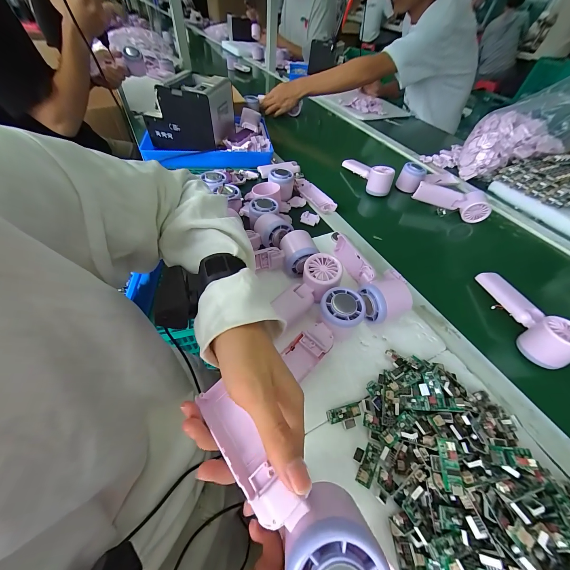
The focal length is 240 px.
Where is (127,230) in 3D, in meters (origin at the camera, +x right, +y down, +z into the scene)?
(-0.151, -0.052, 0.230)

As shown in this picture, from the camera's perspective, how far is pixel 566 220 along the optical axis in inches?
21.86

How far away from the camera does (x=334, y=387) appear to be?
29.4 centimetres

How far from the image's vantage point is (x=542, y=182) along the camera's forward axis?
1.886 ft

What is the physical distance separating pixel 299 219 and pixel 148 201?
31.4 cm

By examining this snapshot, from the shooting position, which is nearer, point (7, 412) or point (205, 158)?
point (7, 412)

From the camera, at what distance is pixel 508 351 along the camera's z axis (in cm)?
38.6

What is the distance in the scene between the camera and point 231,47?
1483 mm

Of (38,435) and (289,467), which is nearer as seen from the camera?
(289,467)

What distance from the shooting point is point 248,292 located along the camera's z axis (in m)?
0.21

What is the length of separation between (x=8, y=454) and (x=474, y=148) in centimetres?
96.3

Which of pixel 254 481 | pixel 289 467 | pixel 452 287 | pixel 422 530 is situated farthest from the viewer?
pixel 452 287

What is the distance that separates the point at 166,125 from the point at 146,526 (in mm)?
710

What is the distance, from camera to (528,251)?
0.64m

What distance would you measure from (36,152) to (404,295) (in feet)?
1.26

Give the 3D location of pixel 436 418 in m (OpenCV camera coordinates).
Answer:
(0.151, 0.133, 0.239)

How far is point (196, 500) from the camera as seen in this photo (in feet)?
1.06

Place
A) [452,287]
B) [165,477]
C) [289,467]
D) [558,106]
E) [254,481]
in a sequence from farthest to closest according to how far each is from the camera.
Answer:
[452,287], [558,106], [165,477], [254,481], [289,467]

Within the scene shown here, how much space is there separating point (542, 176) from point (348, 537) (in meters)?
0.84

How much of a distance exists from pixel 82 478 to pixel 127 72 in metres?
1.01

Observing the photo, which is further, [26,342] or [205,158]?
[205,158]

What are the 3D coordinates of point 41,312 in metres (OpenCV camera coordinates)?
(-0.169, 0.019, 0.167)

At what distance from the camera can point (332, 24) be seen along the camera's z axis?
4.567 ft
